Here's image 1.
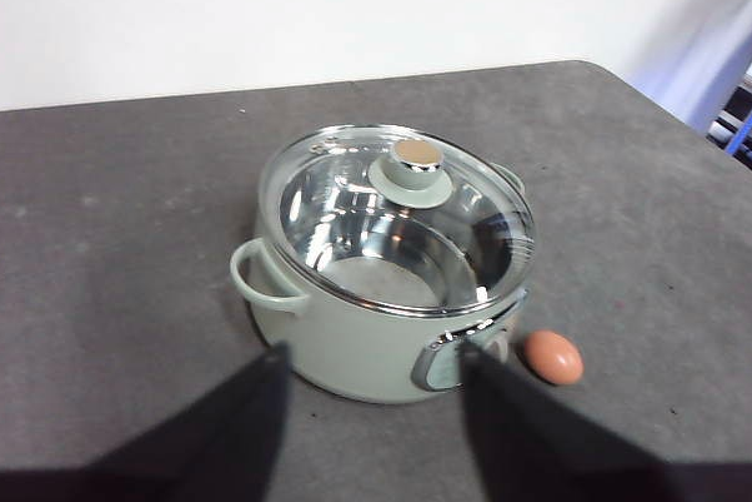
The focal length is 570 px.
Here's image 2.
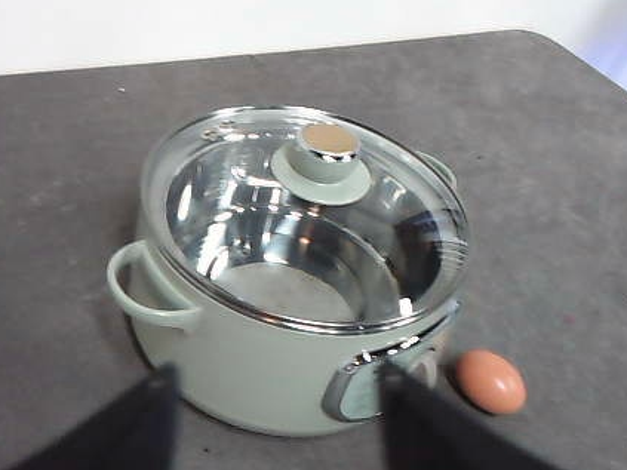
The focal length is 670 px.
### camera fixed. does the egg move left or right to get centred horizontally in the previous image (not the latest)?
Left.

